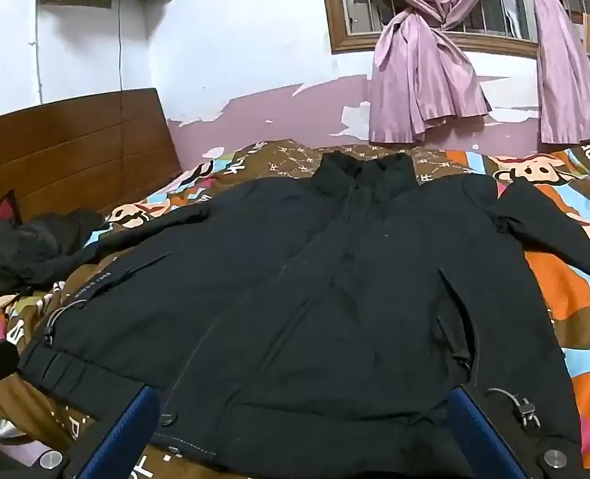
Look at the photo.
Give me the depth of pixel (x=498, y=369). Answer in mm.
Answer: The distance between the lens and pixel (x=498, y=369) is 205 mm.
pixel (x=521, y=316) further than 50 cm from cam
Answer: No
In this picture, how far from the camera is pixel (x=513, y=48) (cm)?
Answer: The z-distance from the camera to pixel (x=513, y=48) is 103.9 cm.
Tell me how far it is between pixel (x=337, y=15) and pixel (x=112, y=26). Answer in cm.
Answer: A string stretched from pixel (x=337, y=15) to pixel (x=112, y=26) would measure 100.9 cm.
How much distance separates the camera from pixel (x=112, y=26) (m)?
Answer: From the lens, pixel (x=112, y=26) is about 1.203 m away.
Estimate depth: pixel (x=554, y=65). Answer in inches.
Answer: Relative to the camera, pixel (x=554, y=65) sits at a depth of 37.3 in.
